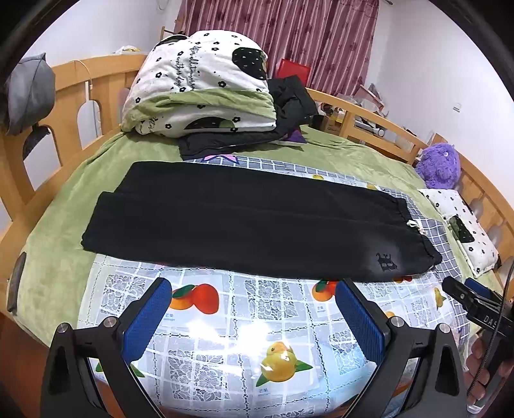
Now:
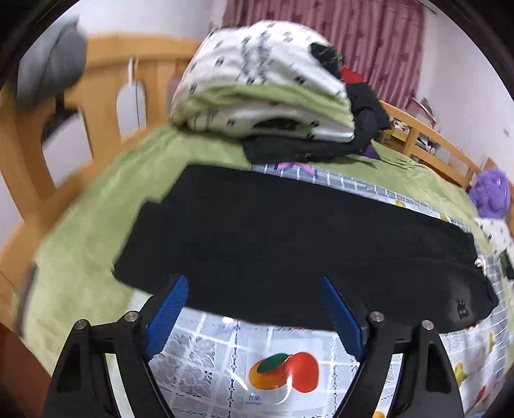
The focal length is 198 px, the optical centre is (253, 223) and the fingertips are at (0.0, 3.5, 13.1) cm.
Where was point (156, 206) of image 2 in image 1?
[110, 195]
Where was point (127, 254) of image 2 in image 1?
[91, 229]
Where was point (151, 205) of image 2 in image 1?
[106, 193]
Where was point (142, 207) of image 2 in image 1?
[100, 197]
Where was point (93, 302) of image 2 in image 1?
[69, 266]
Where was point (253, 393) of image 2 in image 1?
[169, 311]
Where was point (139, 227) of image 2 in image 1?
[99, 211]
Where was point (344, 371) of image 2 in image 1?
[241, 301]
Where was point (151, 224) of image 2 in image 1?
[106, 207]
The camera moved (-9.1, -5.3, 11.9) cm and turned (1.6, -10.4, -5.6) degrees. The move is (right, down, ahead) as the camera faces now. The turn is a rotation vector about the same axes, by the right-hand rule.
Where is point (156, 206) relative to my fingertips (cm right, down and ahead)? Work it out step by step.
Same point in image 1: (110, 195)
Lens distortion: too large to triangulate
Depth ~ 30.0 cm
Right of the camera ~ -15.9 cm
Down from the camera ~ -2.8 cm
Offset = (right, down, depth) - fingertips = (-15.9, -2.8, 30.0) - (0.0, 3.5, 13.1) = (-15.9, -6.3, 16.9) cm
Between the fingers? no
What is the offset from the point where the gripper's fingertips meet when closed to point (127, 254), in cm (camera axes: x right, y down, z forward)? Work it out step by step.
Same point in image 1: (91, 229)
Lens distortion: too large to triangulate
Depth ~ 24.7 cm
Right of the camera ~ -18.5 cm
Down from the camera ~ 4.5 cm
Offset = (right, down, depth) - fingertips = (-18.5, 4.5, 24.7) - (0.0, 3.5, 13.1) = (-18.5, 1.0, 11.6) cm
Between the fingers? no
